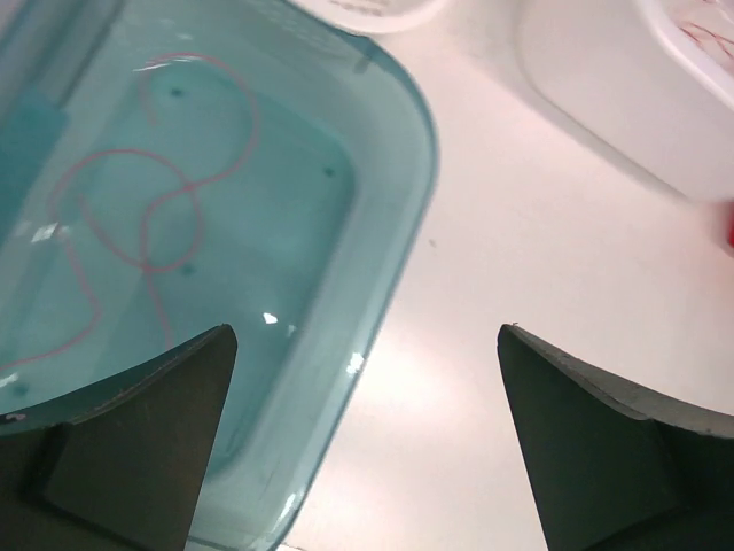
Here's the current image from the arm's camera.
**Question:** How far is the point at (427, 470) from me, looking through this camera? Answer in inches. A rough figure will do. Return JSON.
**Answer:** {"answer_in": 15}

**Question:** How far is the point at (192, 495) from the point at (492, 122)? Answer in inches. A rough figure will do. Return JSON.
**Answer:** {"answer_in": 15}

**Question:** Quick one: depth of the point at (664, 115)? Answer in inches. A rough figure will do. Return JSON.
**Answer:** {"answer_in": 14}

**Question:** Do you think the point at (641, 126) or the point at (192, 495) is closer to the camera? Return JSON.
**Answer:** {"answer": "point at (192, 495)"}

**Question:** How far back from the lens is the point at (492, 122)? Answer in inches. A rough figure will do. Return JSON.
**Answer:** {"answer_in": 16}

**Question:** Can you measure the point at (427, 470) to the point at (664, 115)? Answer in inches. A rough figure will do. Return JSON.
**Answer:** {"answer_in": 14}

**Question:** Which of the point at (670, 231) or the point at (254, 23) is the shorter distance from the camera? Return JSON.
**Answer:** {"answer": "point at (254, 23)"}

